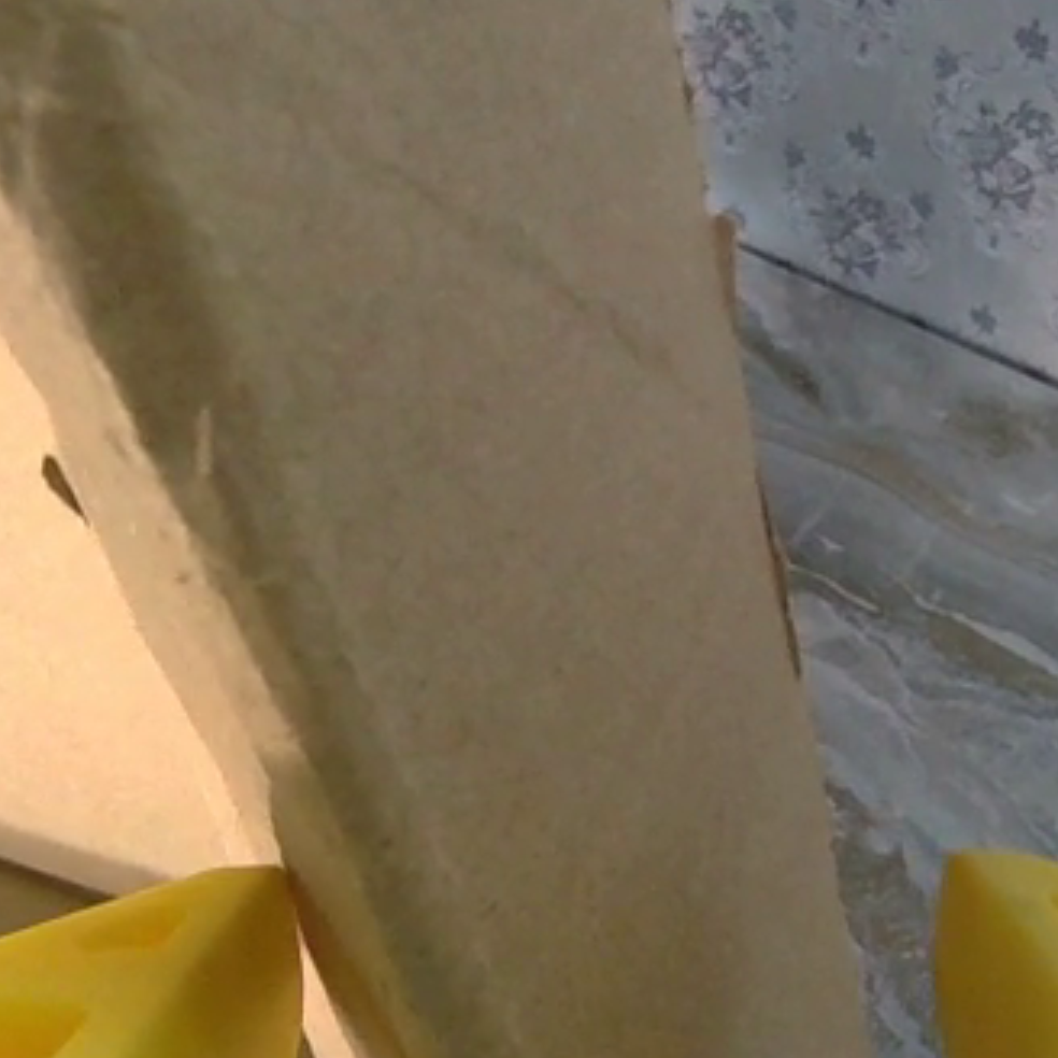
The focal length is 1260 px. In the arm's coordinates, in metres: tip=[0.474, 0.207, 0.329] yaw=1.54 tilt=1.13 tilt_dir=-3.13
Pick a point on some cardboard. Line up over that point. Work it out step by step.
Cardboard: pixel (337, 311)
Going straight down, the gripper lands at: (618, 920)
Error right in the image ~ -0.008 m
Error up in the image ~ 0.015 m
Image right, in the arm's axes = (cos(yaw), sin(yaw)) = (cos(1.54), sin(1.54)) = (0.031, 1.000)
Image up, in the arm's axes = (-sin(yaw), cos(yaw)) = (-1.000, 0.031)
Move = error right * image right + error up * image up = -0.008 * (0.031, 1.000) + 0.015 * (-1.000, 0.031) = (-0.015, -0.008) m
Target = tip + move = (0.474, 0.207) + (-0.015, -0.008) = (0.459, 0.199) m
Distance to move = sqrt((-0.015)**2 + (-0.008)**2) = 0.017 m
Lined up to begin with (within 0.02 m)? 0.017 < 0.02, so yes
